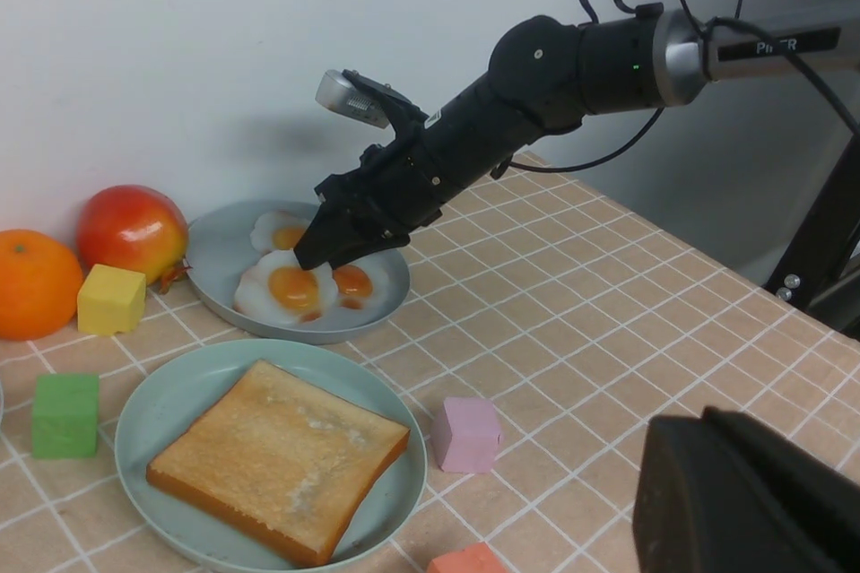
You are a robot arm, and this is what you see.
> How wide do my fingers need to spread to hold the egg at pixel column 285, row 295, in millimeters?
Maybe 51 mm.
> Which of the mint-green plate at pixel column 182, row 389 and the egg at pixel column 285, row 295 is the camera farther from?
It would be the egg.
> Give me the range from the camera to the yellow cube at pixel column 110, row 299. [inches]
Estimated at 21.8 in.
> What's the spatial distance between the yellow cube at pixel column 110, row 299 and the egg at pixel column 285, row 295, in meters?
Somewhere around 0.133 m.
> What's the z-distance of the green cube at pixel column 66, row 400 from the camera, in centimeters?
Depth: 47.5 cm.
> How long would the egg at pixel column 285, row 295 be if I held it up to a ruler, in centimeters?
I'd guess 7.5 cm.
